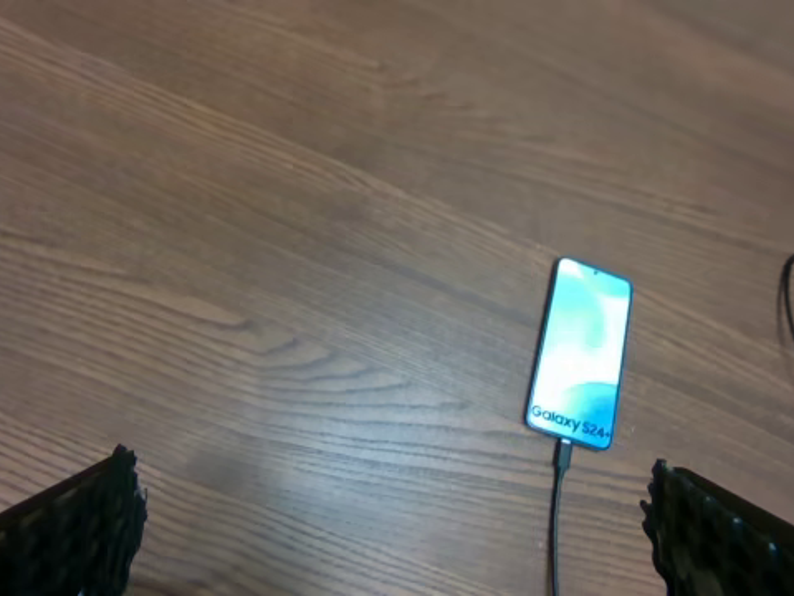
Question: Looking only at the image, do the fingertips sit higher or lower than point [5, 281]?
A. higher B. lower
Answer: B. lower

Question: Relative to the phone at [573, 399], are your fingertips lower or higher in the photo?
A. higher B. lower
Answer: B. lower

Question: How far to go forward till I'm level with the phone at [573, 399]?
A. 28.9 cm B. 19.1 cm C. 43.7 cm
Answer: A. 28.9 cm

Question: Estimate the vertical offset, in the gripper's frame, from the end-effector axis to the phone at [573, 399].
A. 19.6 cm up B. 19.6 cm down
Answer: B. 19.6 cm down

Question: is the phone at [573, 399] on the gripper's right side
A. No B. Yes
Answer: B. Yes

